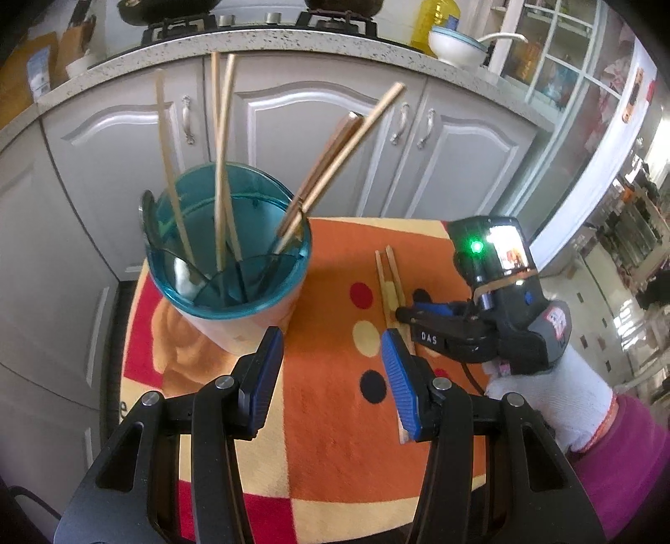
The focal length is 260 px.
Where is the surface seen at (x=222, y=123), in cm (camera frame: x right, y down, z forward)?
(-7.0, -9.6, 13.5)

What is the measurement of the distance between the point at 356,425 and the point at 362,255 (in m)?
0.21

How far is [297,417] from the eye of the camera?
211 millimetres

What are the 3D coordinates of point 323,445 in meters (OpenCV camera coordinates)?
(-0.007, 0.157, 0.198)

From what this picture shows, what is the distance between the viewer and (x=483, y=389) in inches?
9.65

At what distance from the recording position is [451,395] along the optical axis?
0.232 feet

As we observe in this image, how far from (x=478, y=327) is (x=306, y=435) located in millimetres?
172

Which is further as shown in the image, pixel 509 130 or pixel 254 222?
pixel 509 130

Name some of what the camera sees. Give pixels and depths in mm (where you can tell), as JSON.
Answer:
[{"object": "small round table", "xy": [335, 446], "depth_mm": 199}, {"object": "oil bottle", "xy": [433, 16]}, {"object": "white bowl", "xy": [454, 43]}, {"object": "stove", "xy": [274, 18]}]

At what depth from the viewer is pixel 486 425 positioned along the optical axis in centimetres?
6.2

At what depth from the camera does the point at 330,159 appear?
150 millimetres

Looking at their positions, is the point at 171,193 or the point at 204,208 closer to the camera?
the point at 171,193

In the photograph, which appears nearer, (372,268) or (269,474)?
(269,474)

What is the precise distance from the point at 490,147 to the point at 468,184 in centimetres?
14.2

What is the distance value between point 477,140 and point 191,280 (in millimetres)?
716

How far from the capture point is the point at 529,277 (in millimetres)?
158

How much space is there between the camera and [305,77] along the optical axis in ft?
1.24

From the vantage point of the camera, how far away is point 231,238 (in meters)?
0.18
